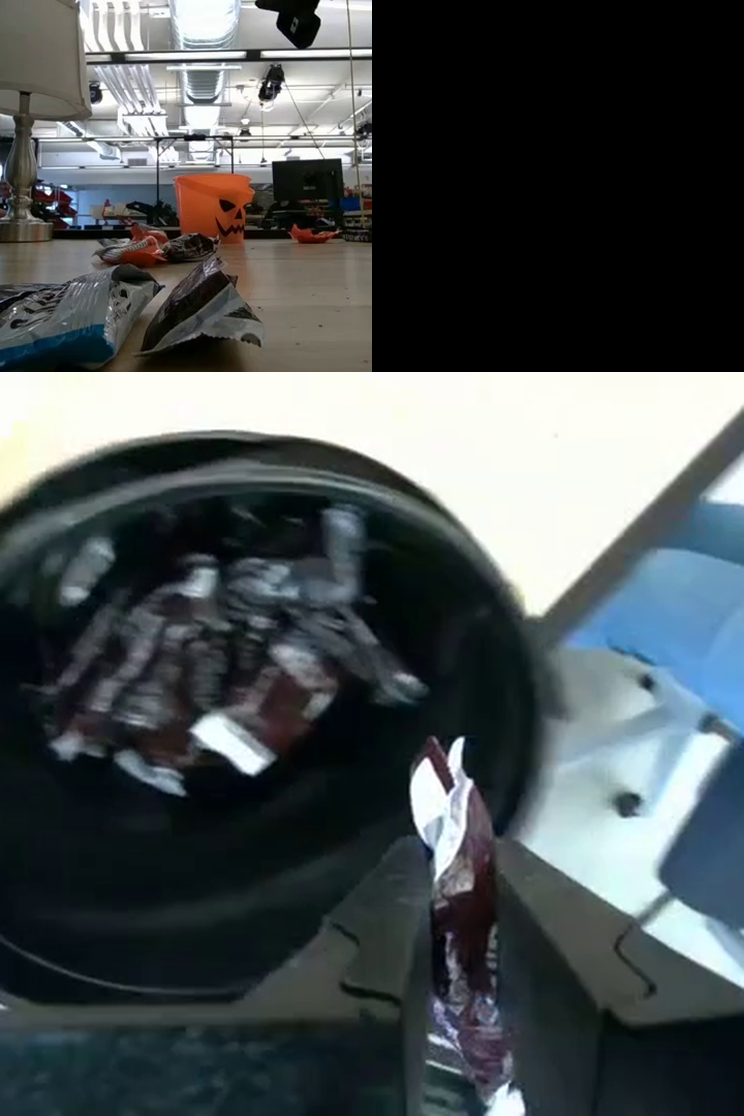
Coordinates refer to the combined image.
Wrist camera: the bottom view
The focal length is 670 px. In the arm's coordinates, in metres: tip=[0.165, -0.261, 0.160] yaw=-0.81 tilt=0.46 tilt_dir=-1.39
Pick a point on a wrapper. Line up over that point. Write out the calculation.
Wrapper: pixel (444, 794)
Spot straight below the gripper: (249, 566)
Offset right in the image ~ 0.000 m
Offset up in the image ~ 0.010 m (as if seen from straight overhead; perspective puts the point's pixel below the landing spot)
Image right, in the arm's axes = (cos(yaw), sin(yaw)) = (cos(-0.81), sin(-0.81)) = (0.689, -0.724)
Image up, in the arm's axes = (-sin(yaw), cos(yaw)) = (0.724, 0.689)
Move = offset right * image right + offset up * image up = 0.000 * (0.689, -0.724) + 0.010 * (0.724, 0.689) = (0.007, 0.007) m
Goal = tip + move = (0.165, -0.261) + (0.007, 0.007) = (0.172, -0.254) m
Distance to move = sqrt(0.007**2 + 0.007**2) = 0.010 m
Lined up to begin with (within 0.02 m)? 0.010 < 0.02, so yes
